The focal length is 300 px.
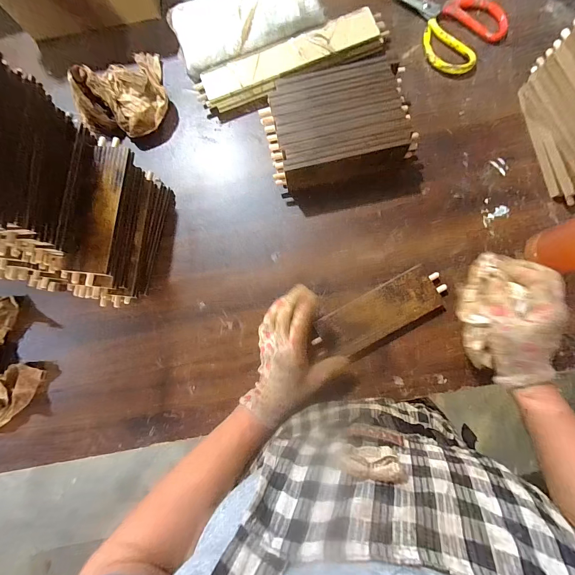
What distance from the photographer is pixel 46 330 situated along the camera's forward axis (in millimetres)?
477

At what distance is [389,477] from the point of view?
19.7cm

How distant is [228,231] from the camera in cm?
47.6

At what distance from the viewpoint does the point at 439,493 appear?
0.193 meters

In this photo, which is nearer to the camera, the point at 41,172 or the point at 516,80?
the point at 41,172

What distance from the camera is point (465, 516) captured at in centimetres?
17.8

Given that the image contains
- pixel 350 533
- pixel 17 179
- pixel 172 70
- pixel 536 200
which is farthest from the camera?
pixel 172 70

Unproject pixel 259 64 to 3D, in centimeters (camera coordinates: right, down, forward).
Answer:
(-4.4, -35.2, 47.0)

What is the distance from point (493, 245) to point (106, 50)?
733 mm

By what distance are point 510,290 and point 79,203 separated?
533 mm

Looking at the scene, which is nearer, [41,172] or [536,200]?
[41,172]

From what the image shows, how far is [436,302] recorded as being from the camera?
42.2cm

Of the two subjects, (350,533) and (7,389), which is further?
(7,389)

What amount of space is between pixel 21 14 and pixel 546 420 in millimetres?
930

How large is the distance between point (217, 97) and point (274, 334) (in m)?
0.384

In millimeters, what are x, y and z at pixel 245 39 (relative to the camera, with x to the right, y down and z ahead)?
(-64, -380, 456)

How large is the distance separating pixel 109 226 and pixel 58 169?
0.287 ft

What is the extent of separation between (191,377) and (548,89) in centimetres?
63.6

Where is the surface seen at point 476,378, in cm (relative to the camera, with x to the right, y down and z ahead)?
(26.2, 12.7, 41.4)

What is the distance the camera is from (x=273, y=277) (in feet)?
1.512

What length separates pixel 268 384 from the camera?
379 mm

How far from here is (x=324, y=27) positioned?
1.520ft

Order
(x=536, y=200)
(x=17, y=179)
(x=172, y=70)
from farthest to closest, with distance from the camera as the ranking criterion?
(x=172, y=70) → (x=536, y=200) → (x=17, y=179)
